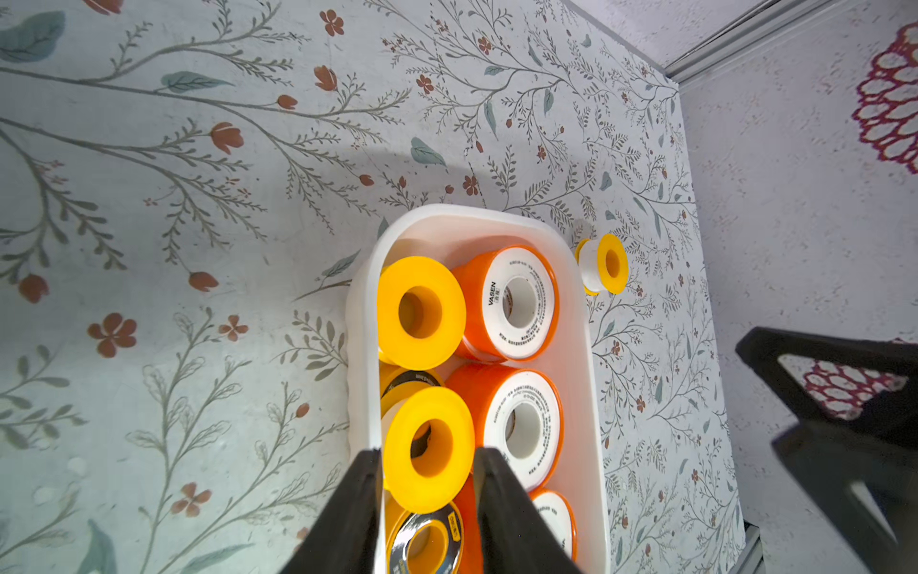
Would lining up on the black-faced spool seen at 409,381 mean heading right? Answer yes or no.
no
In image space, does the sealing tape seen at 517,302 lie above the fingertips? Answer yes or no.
yes
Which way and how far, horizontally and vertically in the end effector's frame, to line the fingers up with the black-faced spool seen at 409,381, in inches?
0.6 inches left and 1.7 inches down
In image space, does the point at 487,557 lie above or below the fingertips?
below
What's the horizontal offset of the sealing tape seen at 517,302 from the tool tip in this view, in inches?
2.2 inches right
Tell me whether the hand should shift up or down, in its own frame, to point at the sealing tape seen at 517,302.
down
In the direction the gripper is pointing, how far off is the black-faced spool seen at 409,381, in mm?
80 millimeters
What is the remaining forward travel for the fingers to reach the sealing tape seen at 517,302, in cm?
13.3 centimeters
